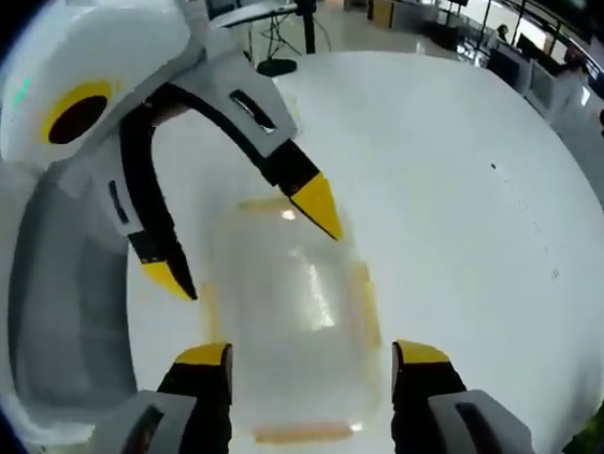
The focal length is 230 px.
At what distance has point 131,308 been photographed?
222 millimetres

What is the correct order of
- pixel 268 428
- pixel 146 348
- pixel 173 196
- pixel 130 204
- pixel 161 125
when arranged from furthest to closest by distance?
pixel 161 125 > pixel 173 196 > pixel 146 348 > pixel 268 428 > pixel 130 204

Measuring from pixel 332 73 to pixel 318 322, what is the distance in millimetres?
492

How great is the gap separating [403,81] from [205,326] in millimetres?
584

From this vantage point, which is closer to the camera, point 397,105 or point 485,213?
point 485,213

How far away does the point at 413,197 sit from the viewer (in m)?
0.255

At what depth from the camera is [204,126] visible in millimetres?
365

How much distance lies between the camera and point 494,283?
19.3 cm

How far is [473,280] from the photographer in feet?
0.655

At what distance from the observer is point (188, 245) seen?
253 mm

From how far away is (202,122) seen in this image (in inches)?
14.72

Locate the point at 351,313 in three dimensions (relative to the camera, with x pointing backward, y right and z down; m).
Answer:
(-0.202, 0.047, 0.083)

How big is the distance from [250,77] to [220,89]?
1.3 cm

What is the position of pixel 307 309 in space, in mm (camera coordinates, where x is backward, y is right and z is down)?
(-209, 5, 79)

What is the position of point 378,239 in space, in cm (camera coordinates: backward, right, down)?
(-23.4, 8.2, 1.3)

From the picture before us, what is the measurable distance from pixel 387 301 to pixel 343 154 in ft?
0.647

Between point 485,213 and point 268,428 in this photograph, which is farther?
point 485,213

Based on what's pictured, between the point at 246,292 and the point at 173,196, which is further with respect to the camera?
the point at 173,196

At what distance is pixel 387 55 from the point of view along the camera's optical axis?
0.491 meters

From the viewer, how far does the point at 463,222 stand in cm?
23.3

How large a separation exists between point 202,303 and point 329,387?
156 millimetres

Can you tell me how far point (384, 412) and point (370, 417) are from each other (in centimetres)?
1.4

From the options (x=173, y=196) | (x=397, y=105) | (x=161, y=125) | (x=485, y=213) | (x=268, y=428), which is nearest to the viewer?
(x=268, y=428)
